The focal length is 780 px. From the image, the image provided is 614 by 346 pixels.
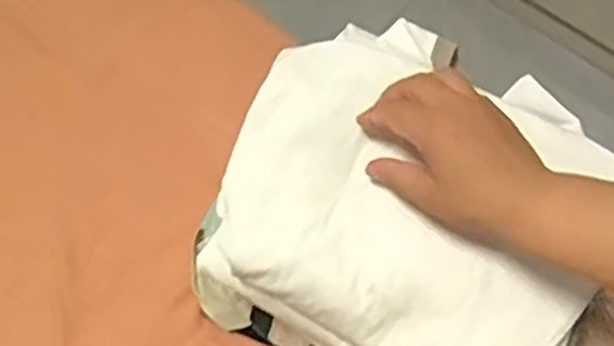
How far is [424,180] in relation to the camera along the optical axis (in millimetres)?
496

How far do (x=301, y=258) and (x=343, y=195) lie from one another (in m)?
0.052

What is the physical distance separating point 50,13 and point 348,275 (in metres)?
0.582

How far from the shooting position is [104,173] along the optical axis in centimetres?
83.8

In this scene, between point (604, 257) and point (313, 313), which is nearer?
point (604, 257)

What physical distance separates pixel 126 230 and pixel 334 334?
317 mm

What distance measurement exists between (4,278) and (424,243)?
456 mm

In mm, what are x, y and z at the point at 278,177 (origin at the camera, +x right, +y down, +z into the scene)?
(-20, 3, 556)

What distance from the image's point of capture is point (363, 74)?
1.817 feet

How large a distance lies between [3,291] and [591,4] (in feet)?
3.898

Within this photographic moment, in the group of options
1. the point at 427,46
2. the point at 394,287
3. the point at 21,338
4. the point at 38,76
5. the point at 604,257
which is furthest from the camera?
the point at 38,76

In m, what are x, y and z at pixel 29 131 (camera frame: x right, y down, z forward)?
(-0.301, -0.045, 0.872)

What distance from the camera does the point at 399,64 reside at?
0.545 metres

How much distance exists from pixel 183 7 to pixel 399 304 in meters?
0.542

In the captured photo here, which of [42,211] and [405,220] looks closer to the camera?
[405,220]

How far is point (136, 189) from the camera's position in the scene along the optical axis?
2.713ft

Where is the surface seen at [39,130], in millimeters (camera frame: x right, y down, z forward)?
(-290, -46, 871)

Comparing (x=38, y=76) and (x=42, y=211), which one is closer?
(x=42, y=211)

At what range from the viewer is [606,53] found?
1527mm

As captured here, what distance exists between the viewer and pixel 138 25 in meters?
0.930

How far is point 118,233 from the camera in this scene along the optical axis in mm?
801

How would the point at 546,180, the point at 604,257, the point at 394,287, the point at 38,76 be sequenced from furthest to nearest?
1. the point at 38,76
2. the point at 394,287
3. the point at 546,180
4. the point at 604,257

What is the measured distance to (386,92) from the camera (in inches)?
20.92
